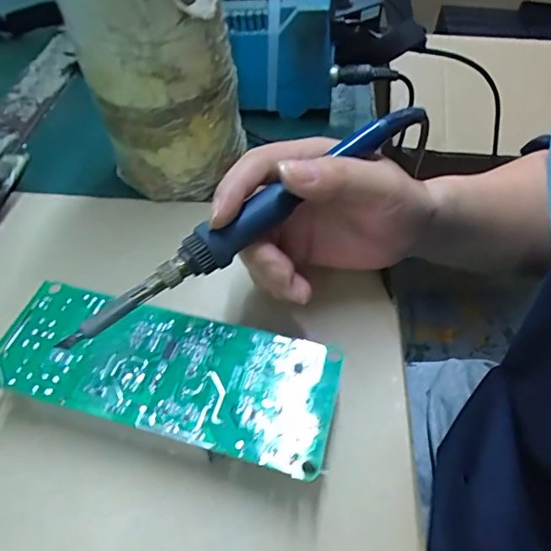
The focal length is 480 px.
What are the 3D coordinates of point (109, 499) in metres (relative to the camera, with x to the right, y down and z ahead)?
(-0.076, 0.102, 0.218)

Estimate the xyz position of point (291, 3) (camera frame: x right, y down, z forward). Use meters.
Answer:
(0.013, -0.207, 0.363)

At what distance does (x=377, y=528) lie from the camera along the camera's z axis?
208mm

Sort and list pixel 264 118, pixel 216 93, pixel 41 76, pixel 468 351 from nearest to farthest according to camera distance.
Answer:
pixel 216 93, pixel 264 118, pixel 41 76, pixel 468 351

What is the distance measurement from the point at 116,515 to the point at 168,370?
0.219 feet

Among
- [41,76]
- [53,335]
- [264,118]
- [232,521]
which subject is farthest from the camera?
[41,76]

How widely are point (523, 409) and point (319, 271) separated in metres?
0.17

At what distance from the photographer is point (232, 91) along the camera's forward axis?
0.32 metres

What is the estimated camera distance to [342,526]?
0.687ft

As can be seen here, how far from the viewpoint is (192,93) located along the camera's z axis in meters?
0.29

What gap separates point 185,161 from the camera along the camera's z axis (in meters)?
0.32

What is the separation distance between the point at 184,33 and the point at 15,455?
0.773 ft

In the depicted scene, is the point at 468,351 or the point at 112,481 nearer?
the point at 112,481

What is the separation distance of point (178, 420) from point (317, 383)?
0.215 feet

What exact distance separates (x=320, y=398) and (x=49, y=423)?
136 mm

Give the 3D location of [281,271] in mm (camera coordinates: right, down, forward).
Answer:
(3, -2, 231)

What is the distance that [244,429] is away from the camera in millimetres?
210

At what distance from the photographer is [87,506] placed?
216 mm

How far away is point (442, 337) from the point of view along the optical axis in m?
1.17

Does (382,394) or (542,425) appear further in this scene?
(542,425)

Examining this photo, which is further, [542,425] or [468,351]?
[468,351]

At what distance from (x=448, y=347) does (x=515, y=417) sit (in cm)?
86.5

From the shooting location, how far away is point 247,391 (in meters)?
0.22
